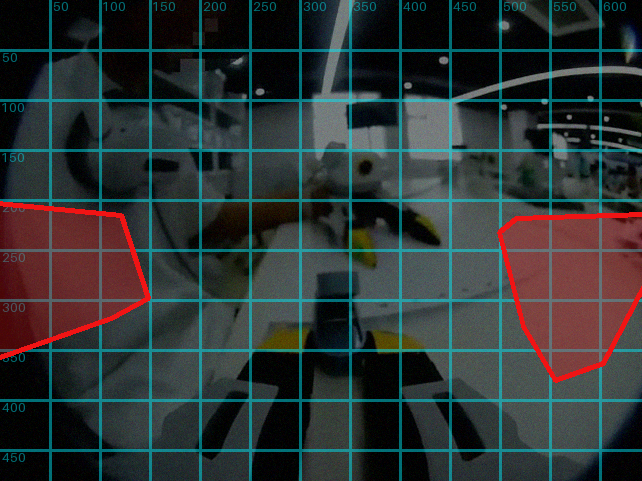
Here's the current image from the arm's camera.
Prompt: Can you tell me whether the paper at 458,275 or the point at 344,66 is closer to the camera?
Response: paper at 458,275

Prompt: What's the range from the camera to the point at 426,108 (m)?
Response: 3.81

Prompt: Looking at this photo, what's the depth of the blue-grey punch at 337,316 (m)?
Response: 0.12

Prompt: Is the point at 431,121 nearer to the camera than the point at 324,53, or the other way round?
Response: point at 324,53

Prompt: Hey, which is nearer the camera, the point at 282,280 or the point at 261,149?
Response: point at 282,280

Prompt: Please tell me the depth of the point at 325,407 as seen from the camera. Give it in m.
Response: 0.09

